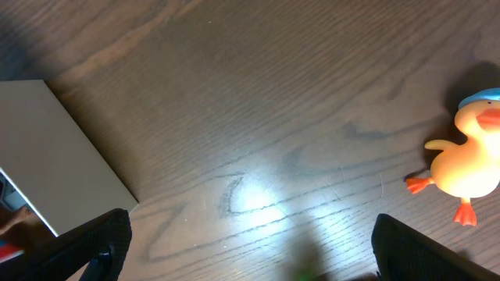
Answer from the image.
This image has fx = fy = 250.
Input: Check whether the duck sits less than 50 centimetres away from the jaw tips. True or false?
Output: True
